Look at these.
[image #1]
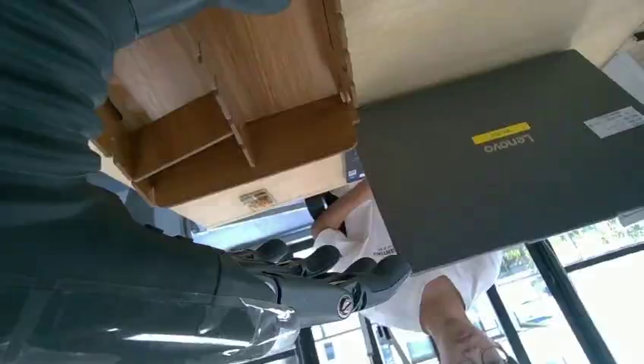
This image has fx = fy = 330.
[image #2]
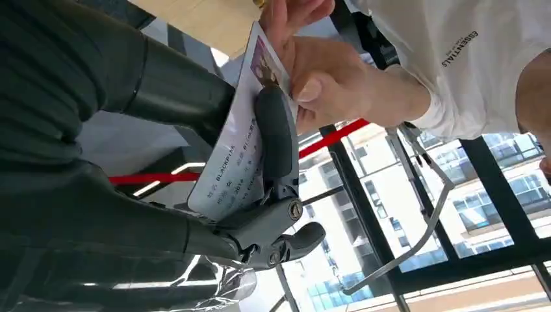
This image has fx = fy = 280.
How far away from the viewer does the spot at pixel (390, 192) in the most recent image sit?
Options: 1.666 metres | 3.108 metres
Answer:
3.108 metres
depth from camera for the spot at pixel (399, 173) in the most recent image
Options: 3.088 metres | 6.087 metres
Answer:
3.088 metres
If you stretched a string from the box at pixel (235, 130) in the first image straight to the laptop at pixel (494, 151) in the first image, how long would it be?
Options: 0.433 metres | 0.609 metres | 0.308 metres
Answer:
0.308 metres
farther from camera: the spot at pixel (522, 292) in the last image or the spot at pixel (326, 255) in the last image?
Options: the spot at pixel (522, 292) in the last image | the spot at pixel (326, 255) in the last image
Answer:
the spot at pixel (326, 255) in the last image
